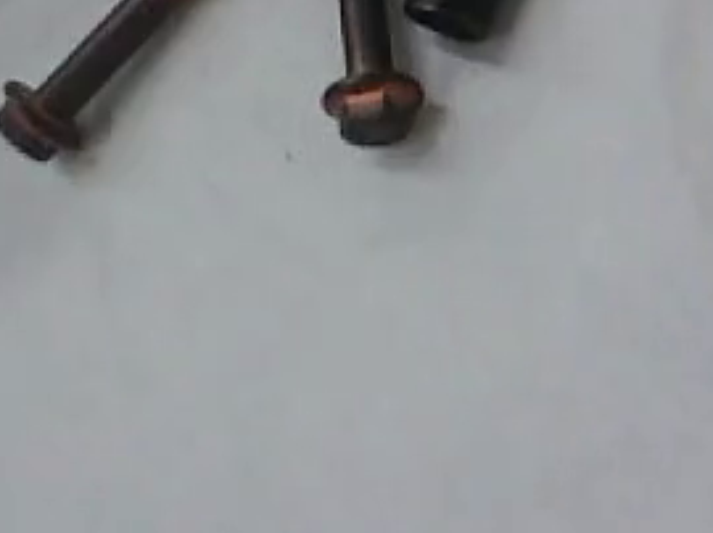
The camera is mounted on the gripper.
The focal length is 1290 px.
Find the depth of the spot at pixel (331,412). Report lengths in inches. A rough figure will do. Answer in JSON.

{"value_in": 10}

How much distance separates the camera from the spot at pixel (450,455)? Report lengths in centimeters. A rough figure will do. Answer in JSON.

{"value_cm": 23}

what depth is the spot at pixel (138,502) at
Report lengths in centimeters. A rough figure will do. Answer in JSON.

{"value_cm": 26}

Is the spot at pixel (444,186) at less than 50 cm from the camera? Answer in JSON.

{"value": true}

